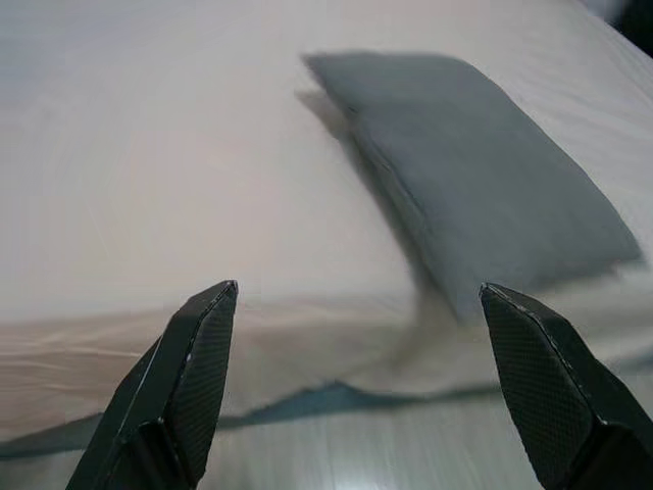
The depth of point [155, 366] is 75 millimetres.
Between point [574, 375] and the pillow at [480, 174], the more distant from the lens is the pillow at [480, 174].
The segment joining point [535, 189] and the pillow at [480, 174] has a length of 61 millimetres.
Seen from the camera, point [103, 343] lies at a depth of 423 millimetres.
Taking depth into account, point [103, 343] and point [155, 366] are 407 millimetres apart.
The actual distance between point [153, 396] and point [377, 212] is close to 438 millimetres.
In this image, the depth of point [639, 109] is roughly 773 millimetres.
